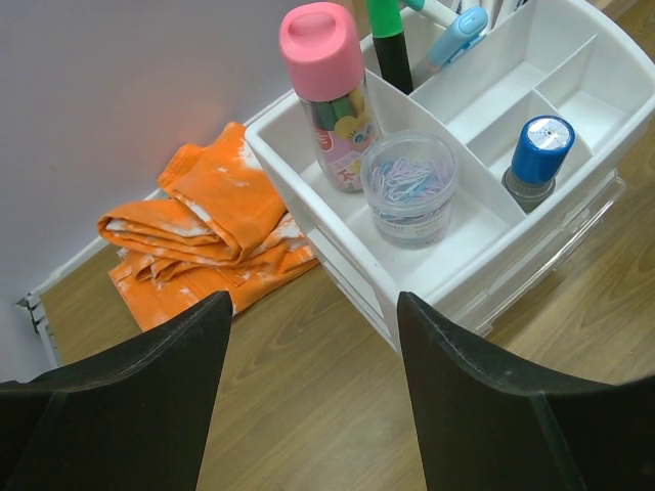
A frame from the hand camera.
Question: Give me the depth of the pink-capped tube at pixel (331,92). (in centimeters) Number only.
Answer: 22.0

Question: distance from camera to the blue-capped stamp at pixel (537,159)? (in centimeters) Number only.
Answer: 22.2

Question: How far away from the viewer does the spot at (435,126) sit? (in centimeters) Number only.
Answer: 26.1

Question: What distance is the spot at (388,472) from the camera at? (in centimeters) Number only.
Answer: 40.0

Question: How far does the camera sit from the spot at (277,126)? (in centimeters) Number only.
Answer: 28.3

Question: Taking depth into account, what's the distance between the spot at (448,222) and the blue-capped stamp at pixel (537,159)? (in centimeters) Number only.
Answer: 6.7

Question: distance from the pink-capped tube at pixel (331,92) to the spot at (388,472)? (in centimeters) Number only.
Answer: 36.3

